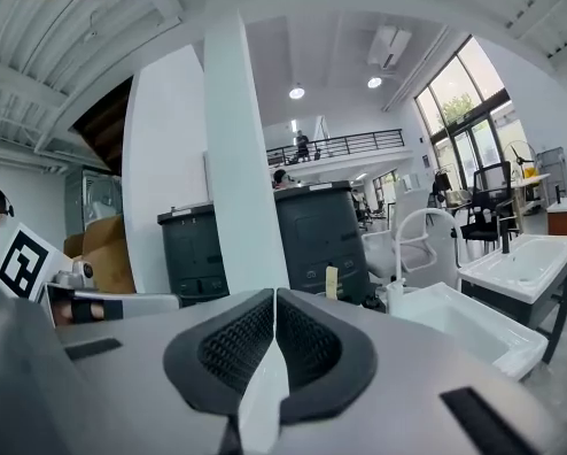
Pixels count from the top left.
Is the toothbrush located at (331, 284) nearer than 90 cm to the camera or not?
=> yes
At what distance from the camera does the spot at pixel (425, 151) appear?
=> approx. 432.3 cm
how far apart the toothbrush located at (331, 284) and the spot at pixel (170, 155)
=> approx. 170.2 cm
